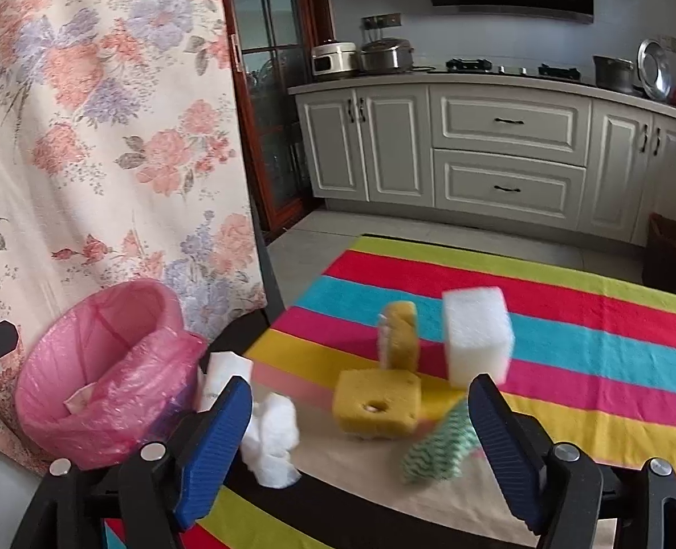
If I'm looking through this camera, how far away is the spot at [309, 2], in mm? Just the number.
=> 1824
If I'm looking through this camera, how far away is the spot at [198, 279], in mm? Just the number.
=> 631
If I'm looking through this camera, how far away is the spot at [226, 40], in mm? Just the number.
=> 546
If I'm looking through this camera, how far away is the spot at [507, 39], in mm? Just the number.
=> 1467
